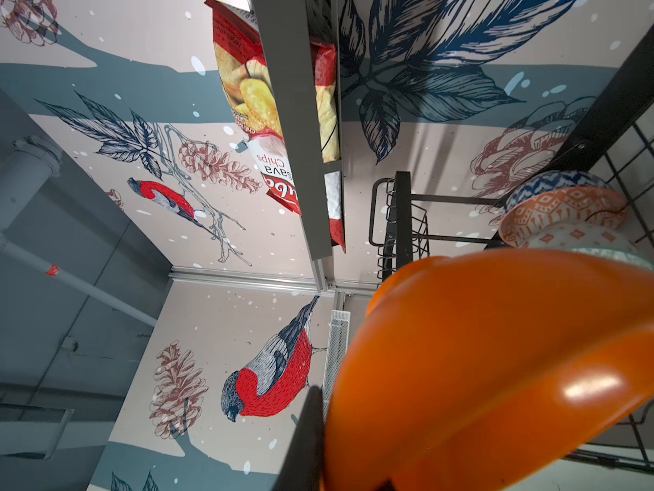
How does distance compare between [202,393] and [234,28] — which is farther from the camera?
[202,393]

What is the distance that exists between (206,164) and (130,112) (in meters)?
0.143

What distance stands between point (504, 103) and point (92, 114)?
0.693 m

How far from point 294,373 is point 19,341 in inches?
106.28

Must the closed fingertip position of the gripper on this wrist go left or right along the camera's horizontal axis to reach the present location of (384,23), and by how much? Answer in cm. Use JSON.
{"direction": "right", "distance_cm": 6.9}

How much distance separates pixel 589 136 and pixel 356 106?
286mm

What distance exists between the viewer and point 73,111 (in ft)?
1.672

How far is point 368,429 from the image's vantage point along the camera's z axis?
61mm

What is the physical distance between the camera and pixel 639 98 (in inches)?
9.81

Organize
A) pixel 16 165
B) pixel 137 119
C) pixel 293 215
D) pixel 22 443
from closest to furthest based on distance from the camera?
pixel 137 119, pixel 293 215, pixel 16 165, pixel 22 443

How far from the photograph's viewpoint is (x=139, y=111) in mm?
489

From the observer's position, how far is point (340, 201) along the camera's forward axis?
1.163 ft

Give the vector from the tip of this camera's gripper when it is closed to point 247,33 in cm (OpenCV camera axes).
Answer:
(-8.0, -24.8, 18.0)

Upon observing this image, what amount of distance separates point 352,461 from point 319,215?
0.321m

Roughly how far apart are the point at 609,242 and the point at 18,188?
2.210 m

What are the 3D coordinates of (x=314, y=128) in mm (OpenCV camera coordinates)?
(-11, -105, 264)

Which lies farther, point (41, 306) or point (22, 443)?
point (41, 306)

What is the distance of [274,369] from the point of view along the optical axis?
0.812 meters

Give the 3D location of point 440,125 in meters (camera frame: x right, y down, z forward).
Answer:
(0.178, -0.175, 0.424)

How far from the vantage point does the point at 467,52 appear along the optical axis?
340mm

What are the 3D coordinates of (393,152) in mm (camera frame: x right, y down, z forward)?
(118, -153, 478)

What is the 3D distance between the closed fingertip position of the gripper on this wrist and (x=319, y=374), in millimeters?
760

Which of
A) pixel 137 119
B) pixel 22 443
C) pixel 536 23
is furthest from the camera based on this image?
pixel 22 443

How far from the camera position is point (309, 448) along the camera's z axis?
0.067 meters

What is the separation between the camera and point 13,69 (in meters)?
0.459

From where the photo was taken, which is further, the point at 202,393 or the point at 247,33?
the point at 202,393

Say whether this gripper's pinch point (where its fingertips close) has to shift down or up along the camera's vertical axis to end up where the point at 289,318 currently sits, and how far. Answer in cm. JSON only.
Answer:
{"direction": "down", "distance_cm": 16.5}
